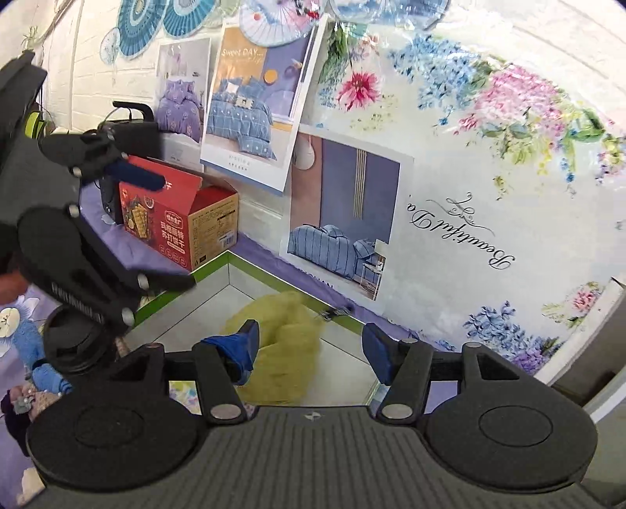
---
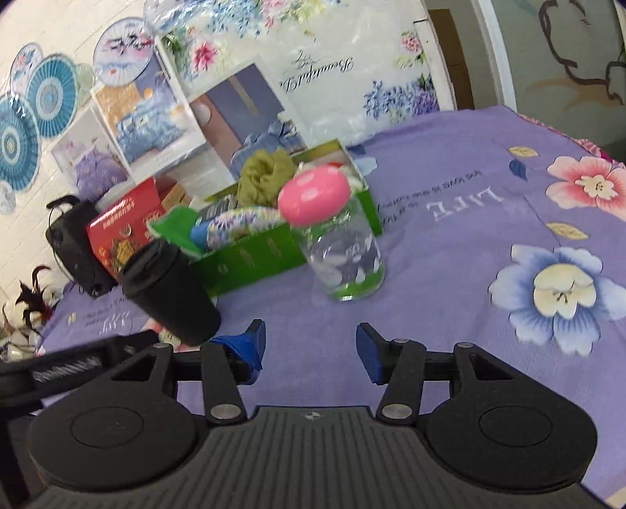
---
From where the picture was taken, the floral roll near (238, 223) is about 0.320 metres away.
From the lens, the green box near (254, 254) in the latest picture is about 0.354 metres away.
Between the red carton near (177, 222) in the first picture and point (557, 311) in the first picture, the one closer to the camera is point (557, 311) in the first picture.
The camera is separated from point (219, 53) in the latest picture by 0.443 metres.
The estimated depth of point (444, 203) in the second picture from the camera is 0.343 metres.
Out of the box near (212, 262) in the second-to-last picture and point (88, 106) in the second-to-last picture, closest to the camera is the box near (212, 262) in the second-to-last picture.
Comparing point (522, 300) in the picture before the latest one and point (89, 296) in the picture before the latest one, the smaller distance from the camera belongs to point (89, 296) in the picture before the latest one.
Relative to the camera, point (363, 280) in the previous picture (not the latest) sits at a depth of 0.433 metres.
